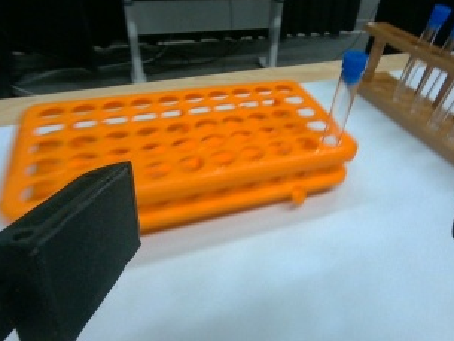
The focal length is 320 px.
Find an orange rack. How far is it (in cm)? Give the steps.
Position in the image: (173, 140)
Opposite edges: (5, 176), (356, 143)
Apparent size = √((356 - 5)² + (176 - 143)²) = 353 px
True size ≈ 24.3 cm
Depth = focal length · true size / apparent size = 320 · 24.3 / 353 = 22.0 cm
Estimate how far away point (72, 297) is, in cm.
6.2
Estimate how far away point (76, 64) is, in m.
1.520
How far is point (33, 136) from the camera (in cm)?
22.8
